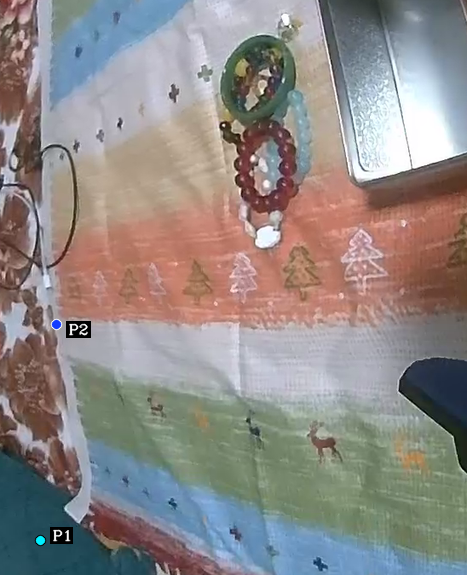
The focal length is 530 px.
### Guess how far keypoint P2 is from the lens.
approximately 766 mm

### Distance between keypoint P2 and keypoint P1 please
approximately 368 mm

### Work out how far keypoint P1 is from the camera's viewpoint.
approximately 746 mm

